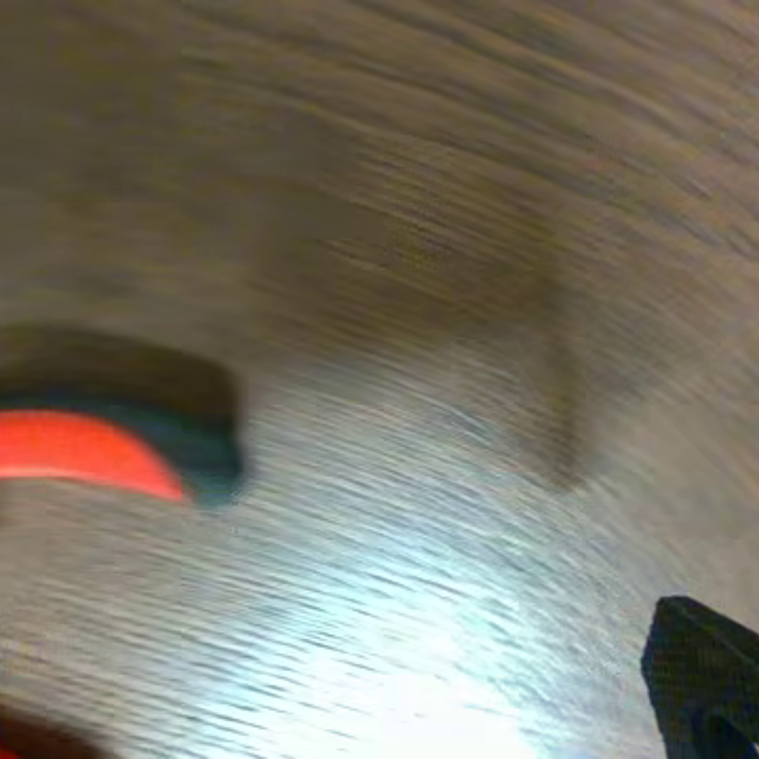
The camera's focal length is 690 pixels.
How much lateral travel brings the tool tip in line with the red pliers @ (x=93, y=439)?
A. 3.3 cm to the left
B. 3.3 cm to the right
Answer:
A
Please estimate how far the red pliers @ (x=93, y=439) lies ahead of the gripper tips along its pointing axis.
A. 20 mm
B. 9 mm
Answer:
A
